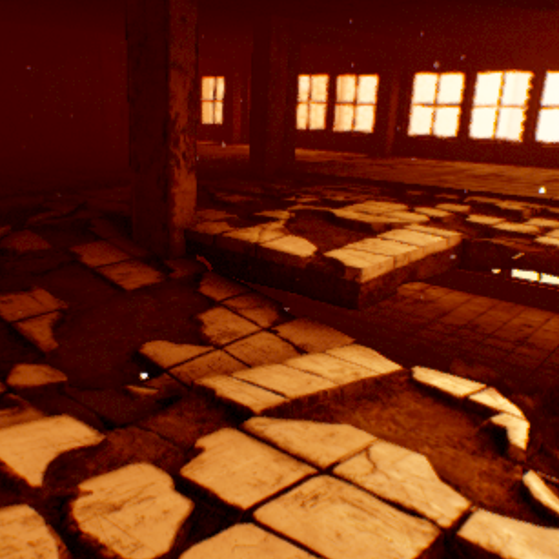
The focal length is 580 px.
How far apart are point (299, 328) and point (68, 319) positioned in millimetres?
1917

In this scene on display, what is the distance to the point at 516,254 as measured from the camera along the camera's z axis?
6.28 m

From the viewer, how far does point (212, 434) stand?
9.06 feet

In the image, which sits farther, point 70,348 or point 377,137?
point 377,137

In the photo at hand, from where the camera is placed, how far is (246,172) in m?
11.0

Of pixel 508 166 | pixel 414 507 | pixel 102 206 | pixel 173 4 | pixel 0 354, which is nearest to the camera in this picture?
pixel 414 507

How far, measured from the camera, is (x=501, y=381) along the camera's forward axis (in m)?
7.67

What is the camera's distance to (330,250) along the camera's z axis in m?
5.61

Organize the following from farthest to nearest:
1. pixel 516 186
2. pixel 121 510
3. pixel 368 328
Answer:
1. pixel 368 328
2. pixel 516 186
3. pixel 121 510

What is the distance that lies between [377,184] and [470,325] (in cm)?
400

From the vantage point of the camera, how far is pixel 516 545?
7.43 ft

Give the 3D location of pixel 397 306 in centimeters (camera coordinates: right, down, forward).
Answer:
(253, 62, 1313)

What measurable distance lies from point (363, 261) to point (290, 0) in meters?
5.42

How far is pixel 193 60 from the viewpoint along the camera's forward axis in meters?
5.53

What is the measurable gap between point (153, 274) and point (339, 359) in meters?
2.04

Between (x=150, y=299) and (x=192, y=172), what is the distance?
4.81 ft

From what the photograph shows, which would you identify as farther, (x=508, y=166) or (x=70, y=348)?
(x=508, y=166)

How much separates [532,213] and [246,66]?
11.3m

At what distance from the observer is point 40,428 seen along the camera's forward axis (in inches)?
99.7

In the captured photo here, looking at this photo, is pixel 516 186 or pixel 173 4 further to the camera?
pixel 516 186

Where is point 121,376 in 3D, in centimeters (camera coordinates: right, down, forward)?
(-114, 69, 404)

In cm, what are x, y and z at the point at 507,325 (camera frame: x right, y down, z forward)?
(455, 94, 1238)

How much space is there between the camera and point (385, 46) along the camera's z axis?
13.6 m
